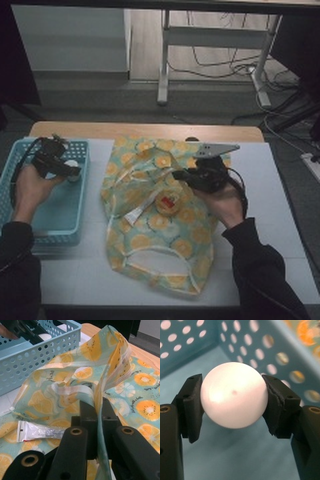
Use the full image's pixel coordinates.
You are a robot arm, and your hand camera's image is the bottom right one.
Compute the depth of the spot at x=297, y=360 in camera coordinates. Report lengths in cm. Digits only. 8.9
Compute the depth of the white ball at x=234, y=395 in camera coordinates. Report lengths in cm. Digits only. 7.7
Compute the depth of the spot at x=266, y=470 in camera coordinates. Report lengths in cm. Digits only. 14.7
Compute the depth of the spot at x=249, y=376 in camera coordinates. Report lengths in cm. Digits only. 8.4
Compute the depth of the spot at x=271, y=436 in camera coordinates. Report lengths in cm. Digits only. 15.5
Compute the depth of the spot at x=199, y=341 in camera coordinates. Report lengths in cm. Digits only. 15.1
